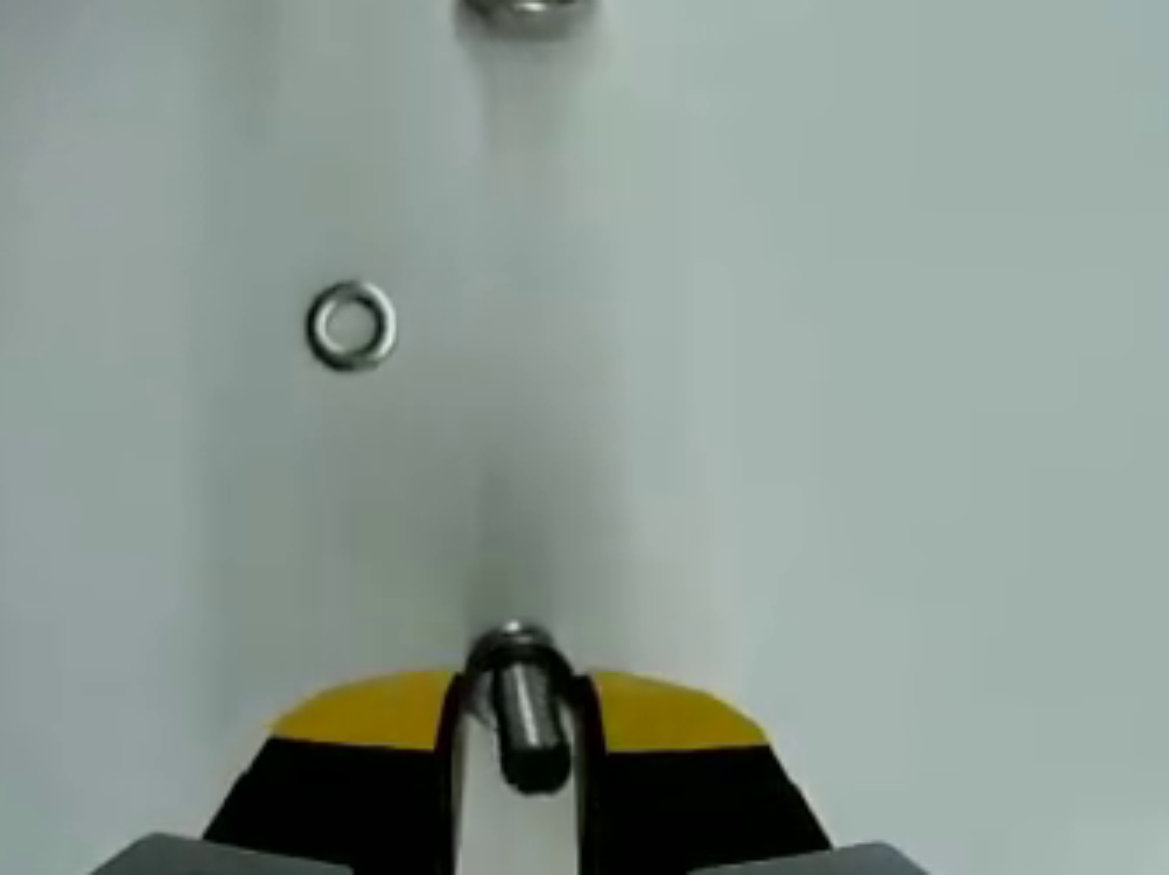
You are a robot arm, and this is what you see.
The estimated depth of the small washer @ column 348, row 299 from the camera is 158mm.
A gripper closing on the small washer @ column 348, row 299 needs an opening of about 19mm.
